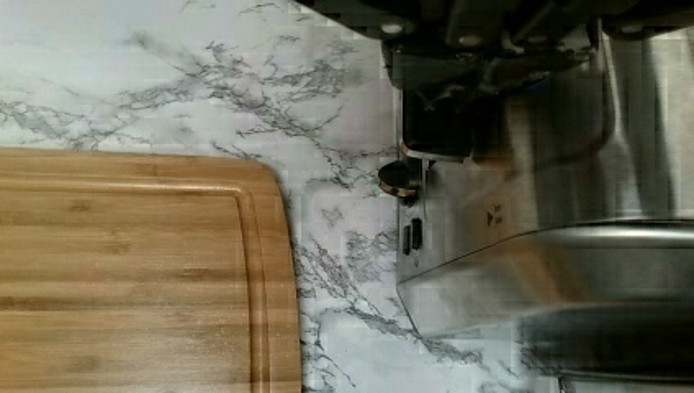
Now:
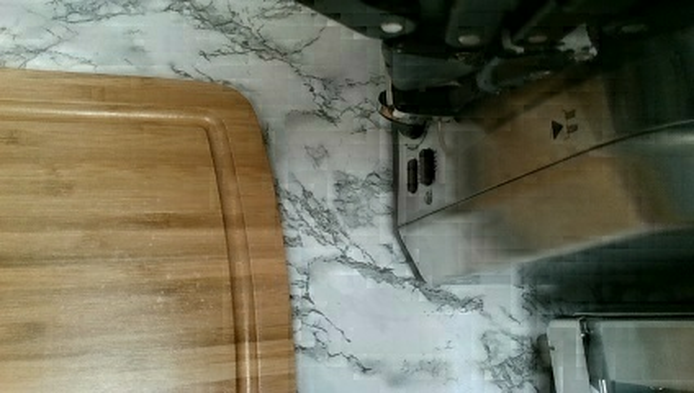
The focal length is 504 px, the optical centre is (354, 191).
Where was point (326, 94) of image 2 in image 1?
[342, 163]
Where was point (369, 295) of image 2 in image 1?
[374, 344]
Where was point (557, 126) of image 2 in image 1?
[490, 216]
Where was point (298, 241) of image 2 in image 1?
[312, 293]
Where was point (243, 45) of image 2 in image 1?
[272, 124]
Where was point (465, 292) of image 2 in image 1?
[465, 345]
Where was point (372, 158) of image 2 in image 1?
[381, 219]
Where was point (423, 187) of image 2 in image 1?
[413, 251]
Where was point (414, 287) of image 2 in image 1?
[416, 338]
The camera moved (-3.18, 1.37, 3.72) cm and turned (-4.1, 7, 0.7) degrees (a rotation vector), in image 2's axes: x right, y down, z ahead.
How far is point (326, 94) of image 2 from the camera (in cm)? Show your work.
Match in image 1: (342, 163)
Lens distortion: small
Corrected for the turn = (342, 163) rotated by (4.1, -7, -0.7) degrees = (279, 127)
Shift in x = 279 - 326 = -47 px
Pixels from centre = 279 - 354 = -75 px
Depth = (focal length × move right - pixels from centre × move ahead) / shift = (504 × (-3.18) - (-75) × 3.72) / (-47) = (-1602.72 - (-279)) / (-47) = -1323.72 / (-47) = 28.2 cm
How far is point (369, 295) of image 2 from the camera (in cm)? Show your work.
Match in image 1: (374, 344)
Lens distortion: small
Corrected for the turn = (374, 344) rotated by (4.1, -7, -0.7) degrees = (314, 306)
Shift in x = 314 - 369 = -55 px
Pixels from centre = 314 - 354 = -40 px
Depth = (focal length × move right - pixels from centre × move ahead) / shift = (504 × (-3.18) - (-40) × 3.72) / (-55) = (-1602.72 - (-148.8)) / (-55) = -1453.92 / (-55) = 26.4 cm
